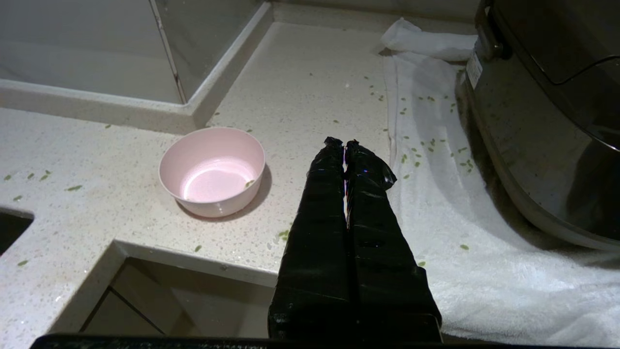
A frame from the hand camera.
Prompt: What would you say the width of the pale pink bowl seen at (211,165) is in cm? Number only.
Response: 11.7

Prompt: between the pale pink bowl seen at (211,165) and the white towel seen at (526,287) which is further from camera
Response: pale pink bowl

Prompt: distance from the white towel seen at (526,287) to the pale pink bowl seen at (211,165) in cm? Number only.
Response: 38.7

